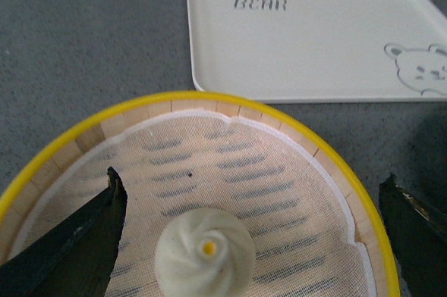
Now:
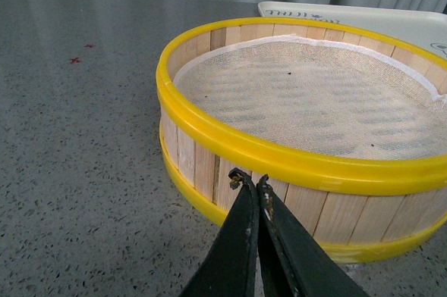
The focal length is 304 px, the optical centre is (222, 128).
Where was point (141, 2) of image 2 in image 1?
out of view
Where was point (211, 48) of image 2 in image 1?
[83, 151]
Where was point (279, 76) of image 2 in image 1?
[176, 182]
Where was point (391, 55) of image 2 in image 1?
[314, 155]
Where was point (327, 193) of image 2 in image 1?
out of view
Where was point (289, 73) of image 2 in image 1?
[190, 173]
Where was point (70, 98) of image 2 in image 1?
out of view
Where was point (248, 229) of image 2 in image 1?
on the gripper
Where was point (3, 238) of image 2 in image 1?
out of view
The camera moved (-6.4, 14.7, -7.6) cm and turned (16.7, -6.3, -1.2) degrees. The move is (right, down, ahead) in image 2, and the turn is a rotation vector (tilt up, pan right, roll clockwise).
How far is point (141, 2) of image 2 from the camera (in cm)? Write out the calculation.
Same point in image 1: out of view, so can't triangulate
Depth by eye ≈ 62.6 cm
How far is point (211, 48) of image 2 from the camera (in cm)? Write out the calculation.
Same point in image 1: (83, 151)
Lens distortion: small
With the camera's turn undone = (83, 151) rotated by (-16.7, 6.3, 1.2) degrees = (113, 239)
Disparity in y = 239 - 48 = 191 px
Pixels from centre = 239 - 128 = 111 px
Depth = (focal length · move down - pixels from centre · move ahead) / disparity = (304 · 14.7 - 111 · (-7.6)) / 191 = (4468.8 - (-843.6)) / 191 = 5312.4 / 191 = 27.8 cm
